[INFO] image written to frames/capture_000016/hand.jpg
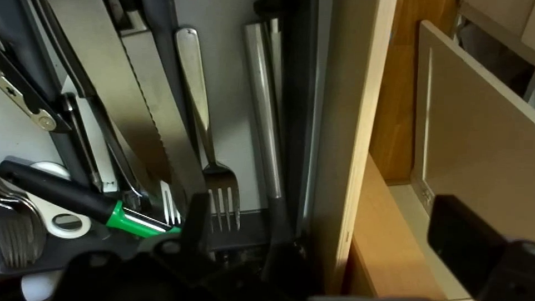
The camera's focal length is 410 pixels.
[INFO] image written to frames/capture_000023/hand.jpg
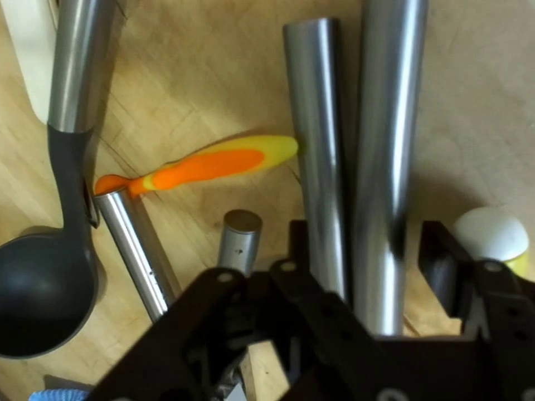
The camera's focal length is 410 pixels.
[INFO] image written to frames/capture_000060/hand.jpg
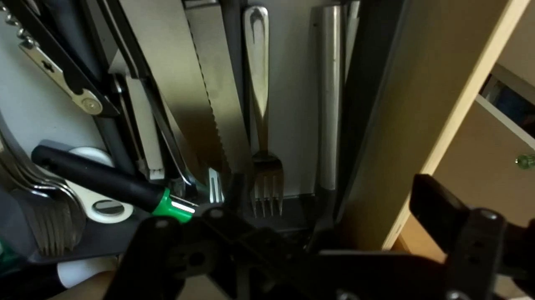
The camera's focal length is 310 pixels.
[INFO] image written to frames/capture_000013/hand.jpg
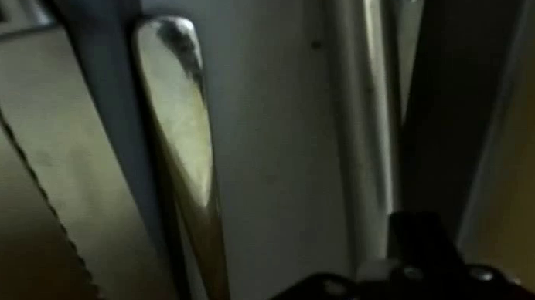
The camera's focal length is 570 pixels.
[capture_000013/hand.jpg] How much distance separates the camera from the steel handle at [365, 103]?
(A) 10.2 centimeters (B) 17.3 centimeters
B
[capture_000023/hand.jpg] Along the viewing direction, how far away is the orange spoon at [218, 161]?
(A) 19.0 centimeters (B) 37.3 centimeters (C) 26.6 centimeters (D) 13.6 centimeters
A
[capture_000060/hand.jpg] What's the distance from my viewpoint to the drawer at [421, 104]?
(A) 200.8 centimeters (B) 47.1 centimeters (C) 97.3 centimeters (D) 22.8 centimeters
D
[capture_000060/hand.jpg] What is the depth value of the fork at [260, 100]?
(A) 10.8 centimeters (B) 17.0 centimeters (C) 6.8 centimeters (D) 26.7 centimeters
D
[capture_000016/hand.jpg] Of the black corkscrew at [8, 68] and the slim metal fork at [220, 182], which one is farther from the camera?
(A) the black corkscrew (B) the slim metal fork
B
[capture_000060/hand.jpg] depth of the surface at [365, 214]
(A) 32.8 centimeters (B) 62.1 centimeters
A
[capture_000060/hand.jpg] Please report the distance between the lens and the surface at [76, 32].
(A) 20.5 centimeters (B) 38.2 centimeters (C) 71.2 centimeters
A
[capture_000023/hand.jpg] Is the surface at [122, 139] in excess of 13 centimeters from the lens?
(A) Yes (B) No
A
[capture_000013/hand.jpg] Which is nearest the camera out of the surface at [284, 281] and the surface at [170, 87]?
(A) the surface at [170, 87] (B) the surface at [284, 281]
A
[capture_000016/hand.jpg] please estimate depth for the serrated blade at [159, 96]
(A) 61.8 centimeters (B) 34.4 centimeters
B
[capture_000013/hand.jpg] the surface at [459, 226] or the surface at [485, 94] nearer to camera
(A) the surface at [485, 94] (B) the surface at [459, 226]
A
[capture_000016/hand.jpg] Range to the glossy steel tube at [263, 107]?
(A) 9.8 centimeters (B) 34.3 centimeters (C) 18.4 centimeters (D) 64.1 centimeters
B
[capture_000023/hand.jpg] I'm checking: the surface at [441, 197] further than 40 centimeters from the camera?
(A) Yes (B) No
B
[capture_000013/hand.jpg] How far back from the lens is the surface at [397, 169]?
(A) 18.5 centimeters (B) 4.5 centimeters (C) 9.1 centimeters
A
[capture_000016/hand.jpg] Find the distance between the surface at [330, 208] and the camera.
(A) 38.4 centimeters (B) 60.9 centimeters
A
